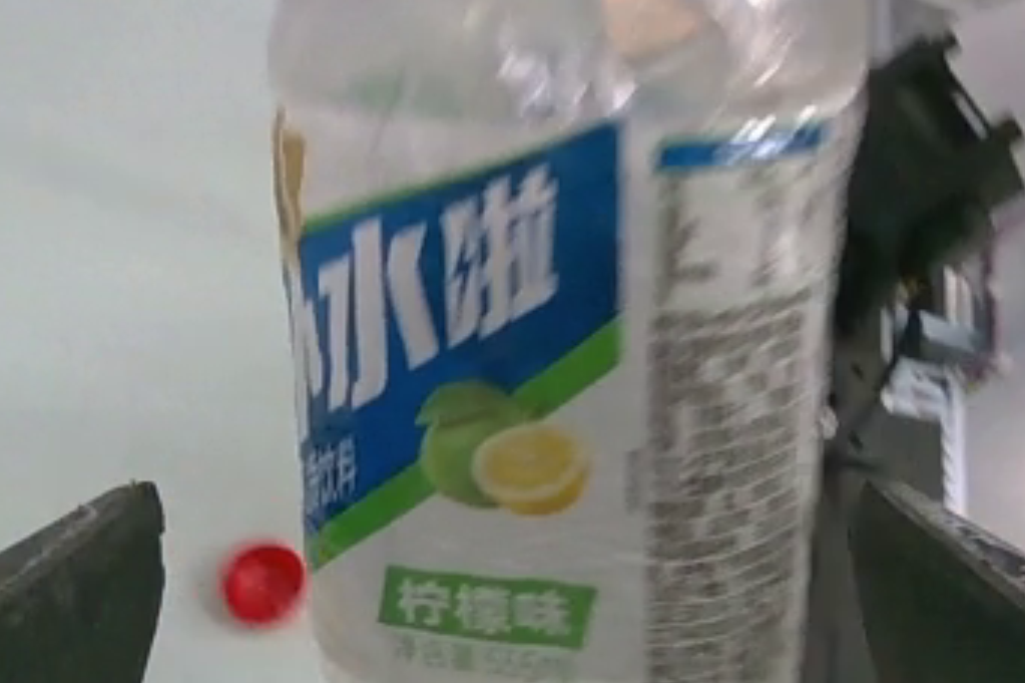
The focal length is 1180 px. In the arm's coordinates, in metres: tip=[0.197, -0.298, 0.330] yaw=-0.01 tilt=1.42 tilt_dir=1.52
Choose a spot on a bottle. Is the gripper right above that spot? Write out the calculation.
Bottle: pixel (566, 124)
Spot straight below the gripper: (506, 507)
Error right in the image ≈ -0.006 m, after correcting for the viewing angle (in raw pixels, the point is right of the landing spot)
Error up in the image ≈ 0.016 m
Image right, in the arm's axes = (cos(yaw), sin(yaw)) = (cos(-0.01), sin(-0.01)) = (1.000, -0.010)
Image up, in the arm's axes = (-sin(yaw), cos(yaw)) = (0.010, 1.000)
Move = error right × image right + error up × image up = -0.006 × (1.000, -0.010) + 0.016 × (0.010, 1.000) = (-0.006, 0.016) m
Goal = tip + move = (0.197, -0.298) + (-0.006, 0.016) = (0.191, -0.282) m
Length of the move = √((-0.006)² + 0.016²) = 0.017 m
Lined up (within 0.02 m)? 0.017 < 0.02, so yes
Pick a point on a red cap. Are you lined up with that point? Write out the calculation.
Red cap: pixel (266, 570)
Spot straight below the gripper: (506, 507)
Error right in the image ≈ -0.021 m
Error up in the image ≈ 0.107 m, after correcting for the viewing angle (in raw pixels, the point is below the landing spot)
Image right, in the arm's axes = (cos(yaw), sin(yaw)) = (cos(-0.01), sin(-0.01)) = (1.000, -0.010)
Image up, in the arm's axes = (-sin(yaw), cos(yaw)) = (0.010, 1.000)
Move = error right × image right + error up × image up = -0.021 × (1.000, -0.010) + 0.107 × (0.010, 1.000) = (-0.020, 0.107) m
Goal = tip + move = (0.197, -0.298) + (-0.020, 0.107) = (0.177, -0.191) m
Length of the move = √((-0.020)² + 0.107²) = 0.109 m
Lined up (within 0.02 m)? 0.109 ≥ 0.02, so no
